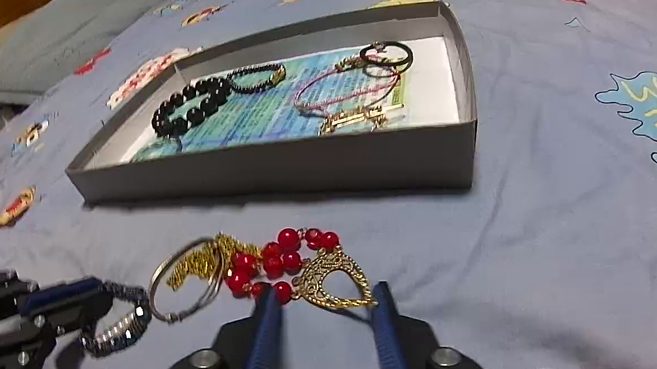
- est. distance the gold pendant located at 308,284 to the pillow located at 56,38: 44.1 in.
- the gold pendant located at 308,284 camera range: 5.3 in.
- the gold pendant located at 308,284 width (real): 1.1 in.
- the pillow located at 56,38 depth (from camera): 27.9 in.
